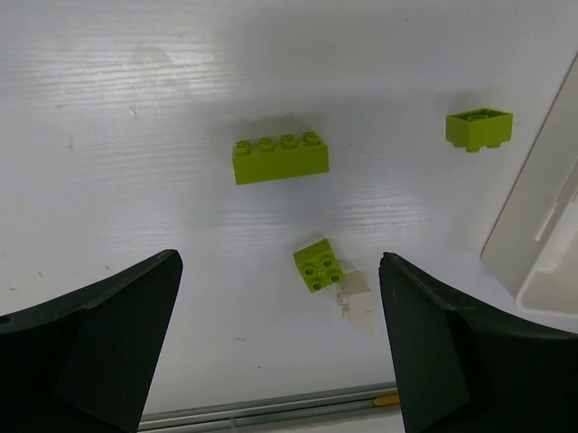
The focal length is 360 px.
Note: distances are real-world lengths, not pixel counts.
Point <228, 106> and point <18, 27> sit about 5.1 inches from each other.
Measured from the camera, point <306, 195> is 10.9 inches away.
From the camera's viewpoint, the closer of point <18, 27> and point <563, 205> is point <18, 27>.
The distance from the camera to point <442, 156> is 11.0 inches.
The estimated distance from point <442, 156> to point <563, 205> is 3.6 inches.
